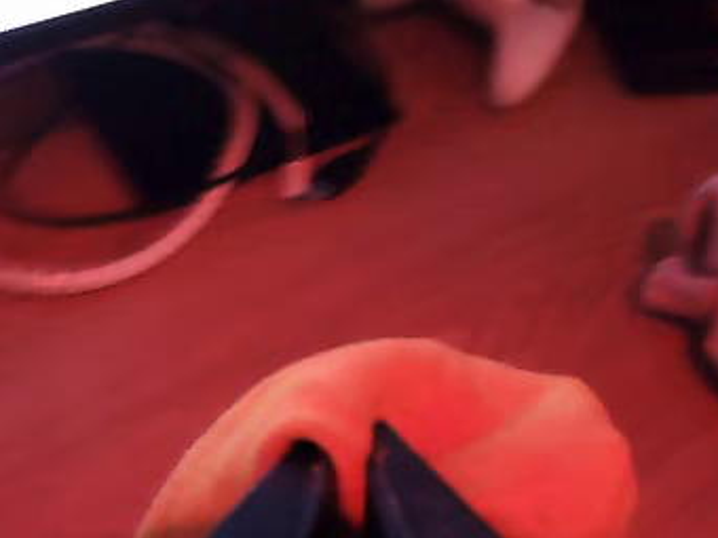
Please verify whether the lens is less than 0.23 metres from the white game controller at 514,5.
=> No.
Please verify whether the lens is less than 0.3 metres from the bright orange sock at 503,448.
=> Yes.
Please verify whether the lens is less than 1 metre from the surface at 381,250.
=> Yes.
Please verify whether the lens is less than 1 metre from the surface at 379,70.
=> Yes.
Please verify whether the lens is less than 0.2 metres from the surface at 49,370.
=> No.
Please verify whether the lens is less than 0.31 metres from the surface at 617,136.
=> No.
